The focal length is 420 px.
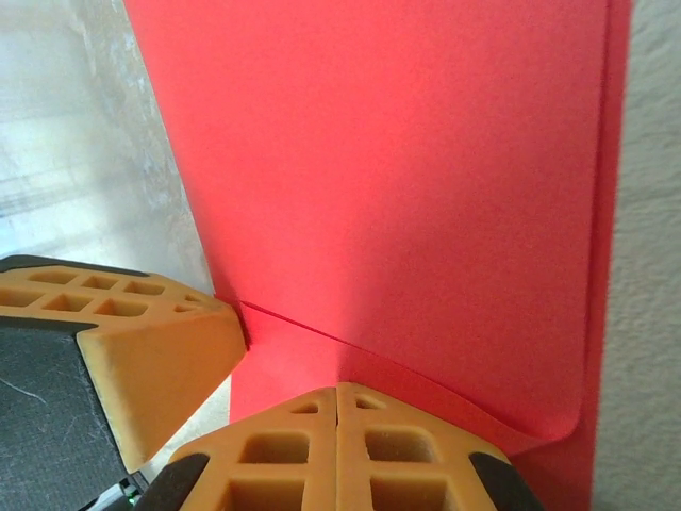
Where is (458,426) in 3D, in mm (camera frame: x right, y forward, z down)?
(21, 71, 30)

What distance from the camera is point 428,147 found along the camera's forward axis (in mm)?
56

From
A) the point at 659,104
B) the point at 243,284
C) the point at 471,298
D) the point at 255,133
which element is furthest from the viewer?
the point at 243,284

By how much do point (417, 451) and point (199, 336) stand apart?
0.194 feet

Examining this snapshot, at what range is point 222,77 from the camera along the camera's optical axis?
83 mm

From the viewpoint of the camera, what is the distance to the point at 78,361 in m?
0.086

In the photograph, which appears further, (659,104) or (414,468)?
(414,468)

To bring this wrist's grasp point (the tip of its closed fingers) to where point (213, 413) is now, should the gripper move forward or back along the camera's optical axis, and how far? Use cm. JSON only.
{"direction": "forward", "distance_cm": 7.7}

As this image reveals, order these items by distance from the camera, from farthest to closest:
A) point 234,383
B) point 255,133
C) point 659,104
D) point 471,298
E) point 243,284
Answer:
point 234,383 → point 243,284 → point 255,133 → point 471,298 → point 659,104

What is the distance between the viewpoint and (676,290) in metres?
0.042

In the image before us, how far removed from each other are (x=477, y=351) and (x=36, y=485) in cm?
9.6

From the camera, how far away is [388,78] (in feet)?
0.186

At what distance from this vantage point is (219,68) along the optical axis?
0.083 metres

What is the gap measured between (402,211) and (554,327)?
0.026 m

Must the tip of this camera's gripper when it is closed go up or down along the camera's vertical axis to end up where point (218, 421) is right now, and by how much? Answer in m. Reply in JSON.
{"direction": "down", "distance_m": 0.034}

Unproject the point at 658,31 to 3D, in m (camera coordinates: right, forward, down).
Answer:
(0.028, 0.036, -0.019)

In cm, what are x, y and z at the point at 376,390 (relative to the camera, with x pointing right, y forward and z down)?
(0.8, 8.4, 2.8)

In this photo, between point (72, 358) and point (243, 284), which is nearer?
point (72, 358)

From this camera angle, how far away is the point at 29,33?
16.7 centimetres

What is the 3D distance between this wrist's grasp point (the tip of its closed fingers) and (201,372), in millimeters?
37

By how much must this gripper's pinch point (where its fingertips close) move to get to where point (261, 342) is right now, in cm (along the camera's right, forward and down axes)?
(-2.1, 1.9, -1.0)

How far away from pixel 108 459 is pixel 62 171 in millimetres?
172

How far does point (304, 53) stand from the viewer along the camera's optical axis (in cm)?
6.6

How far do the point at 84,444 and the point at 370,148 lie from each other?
0.087 m

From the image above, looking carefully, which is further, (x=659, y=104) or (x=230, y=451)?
(x=230, y=451)

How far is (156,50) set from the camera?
3.83 inches
